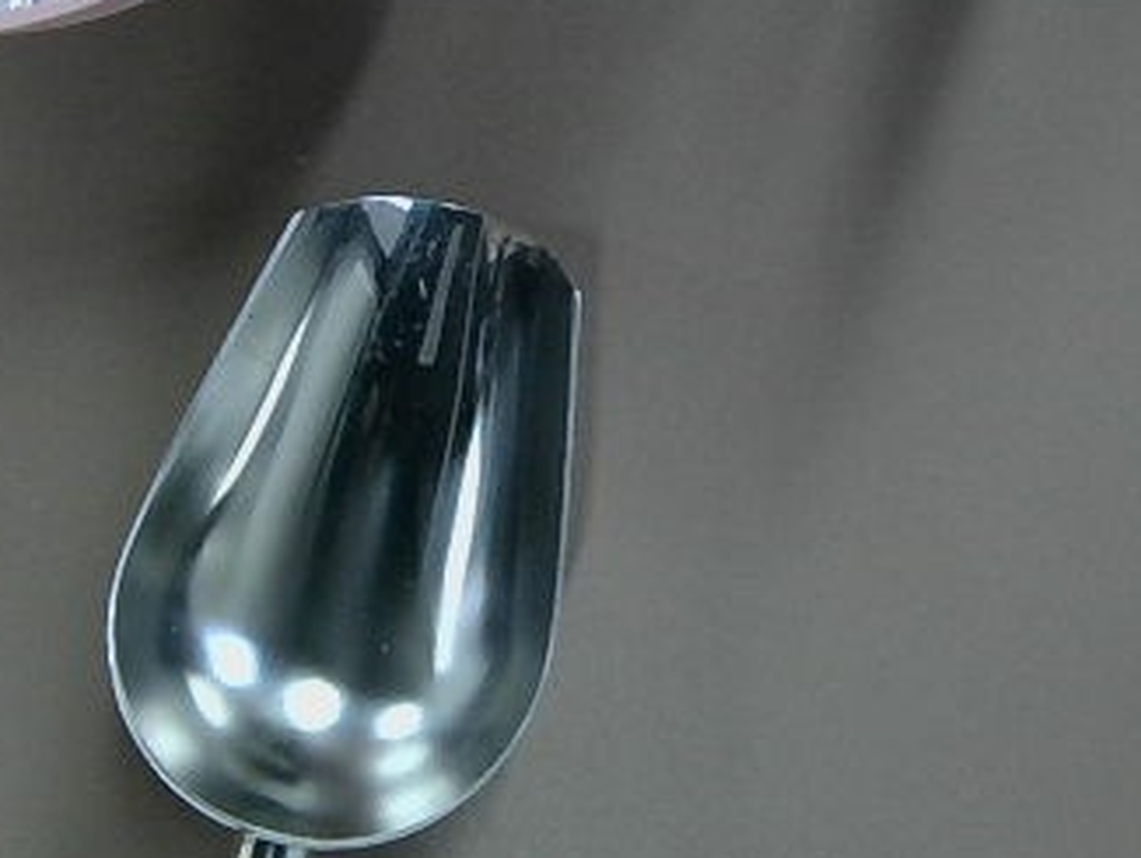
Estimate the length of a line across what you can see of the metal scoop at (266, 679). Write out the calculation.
Actual size ≈ 9.4 cm
Endpoints: (109, 605), (489, 784)
Size in the image = √((489 − 109)² + (784 − 605)²) = 420 px
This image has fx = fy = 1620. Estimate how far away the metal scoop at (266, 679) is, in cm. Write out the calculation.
Distance from the camera = focal length × actual size / size in the image = 1620 × 9.4 / 420 = 36.3 cm
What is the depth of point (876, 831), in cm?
39.4
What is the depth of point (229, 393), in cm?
36.6
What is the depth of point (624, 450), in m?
0.396
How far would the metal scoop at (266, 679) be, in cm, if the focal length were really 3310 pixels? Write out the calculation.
Distance from the camera = focal length × actual size / size in the image = 3310 × 9.4 / 420 = 74.1 cm
